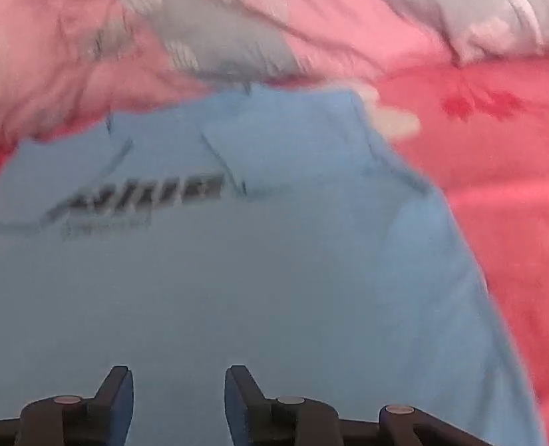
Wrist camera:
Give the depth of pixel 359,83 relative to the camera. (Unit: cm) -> about 58.4 cm
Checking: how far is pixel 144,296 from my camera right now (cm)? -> about 28.5 cm
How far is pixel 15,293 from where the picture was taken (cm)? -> about 31.0 cm
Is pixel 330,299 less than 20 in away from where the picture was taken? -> yes
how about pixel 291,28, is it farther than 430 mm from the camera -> yes
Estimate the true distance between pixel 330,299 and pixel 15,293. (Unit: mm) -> about 214 mm
